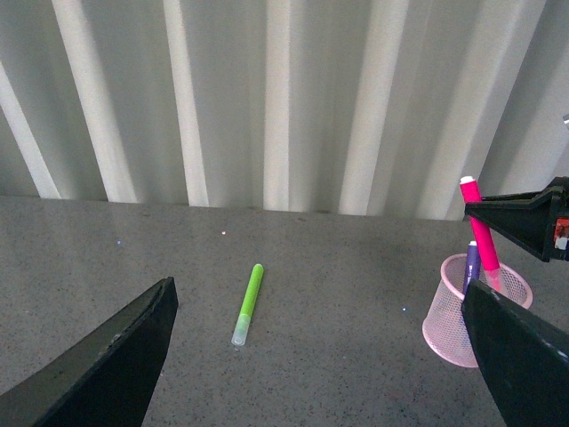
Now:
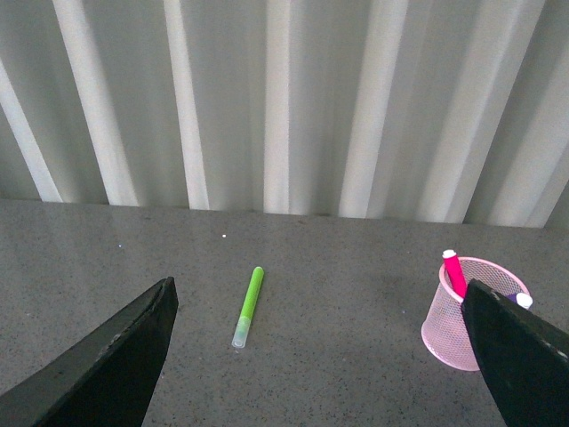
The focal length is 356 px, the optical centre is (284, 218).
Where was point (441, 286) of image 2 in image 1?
[442, 282]
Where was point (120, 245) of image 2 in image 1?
[119, 242]
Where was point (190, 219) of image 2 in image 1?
[190, 216]
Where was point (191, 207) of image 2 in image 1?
[191, 204]
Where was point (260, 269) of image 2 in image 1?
[259, 266]
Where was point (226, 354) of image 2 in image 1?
[225, 352]
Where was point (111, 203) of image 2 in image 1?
[110, 200]
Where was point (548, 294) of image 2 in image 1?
[549, 291]
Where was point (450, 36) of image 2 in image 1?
[451, 32]
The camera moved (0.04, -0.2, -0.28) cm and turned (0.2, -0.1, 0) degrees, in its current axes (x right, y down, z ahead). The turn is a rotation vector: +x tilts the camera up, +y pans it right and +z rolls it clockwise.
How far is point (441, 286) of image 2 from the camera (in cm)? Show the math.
Same point in image 1: (442, 282)
Lens distortion: small
Corrected for the turn = (442, 282) rotated by (-0.2, 0.1, 0) degrees = (443, 283)
Disparity in y = 283 − 286 = -3 px, too small to triangulate
Depth by eye ≈ 39.2 cm
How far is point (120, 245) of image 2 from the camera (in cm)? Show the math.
Same point in image 1: (119, 242)
Lens distortion: small
Corrected for the turn = (119, 242) rotated by (-0.2, 0.1, 0) degrees = (120, 243)
Disparity in y = 243 − 245 = -2 px, too small to triangulate
Depth by eye ≈ 57.6 cm
